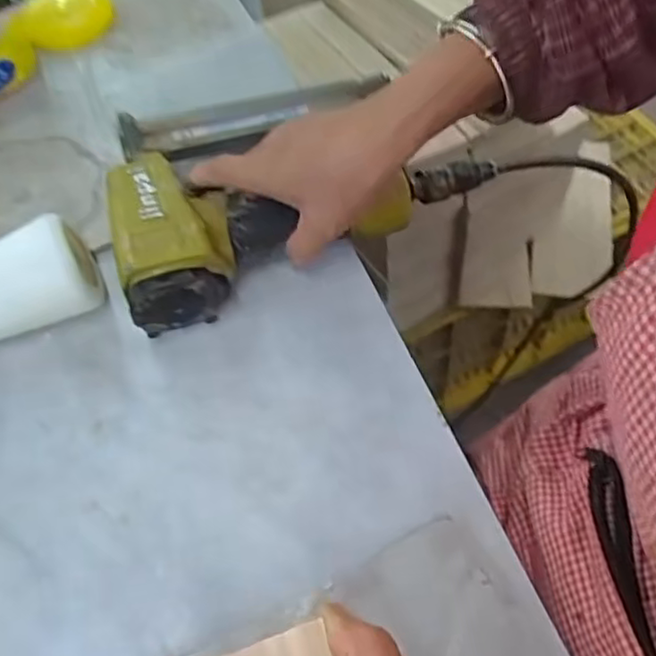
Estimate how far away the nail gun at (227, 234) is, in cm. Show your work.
Opposite edges: (116, 263), (496, 164)
True span ≈ 26.5 cm
Apparent span = sqrt((496 - 116)^2 + (263 - 164)^2) = 393 px
Focal length ≈ 660 px
Depth = focal length * true span / apparent span = 660 * 26.5 / 393 = 44.5 cm
